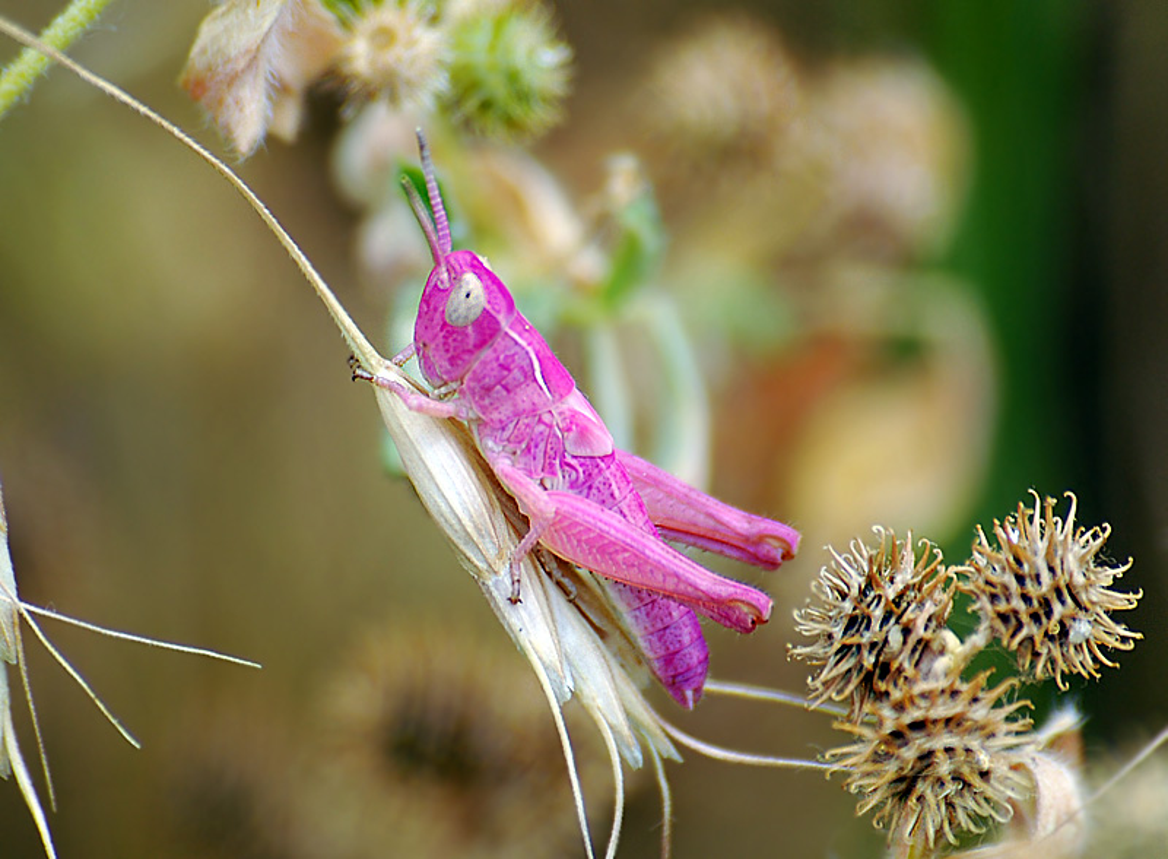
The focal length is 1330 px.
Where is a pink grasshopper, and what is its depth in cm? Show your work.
Pixel: (577, 465)
Edges: (406, 180), (739, 631)
Apparent size = sqrt((739 - 406)^2 + (631 - 180)^2) = 561 px
Real size: about 1.8 cm
Depth = focal length * real size / apparent size = 1330 * 1.8 / 561 = 4.3 cm
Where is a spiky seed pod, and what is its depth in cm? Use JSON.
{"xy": [938, 758], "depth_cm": 3.7}
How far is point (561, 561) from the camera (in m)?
0.043
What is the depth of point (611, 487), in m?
0.043
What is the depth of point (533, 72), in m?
0.050
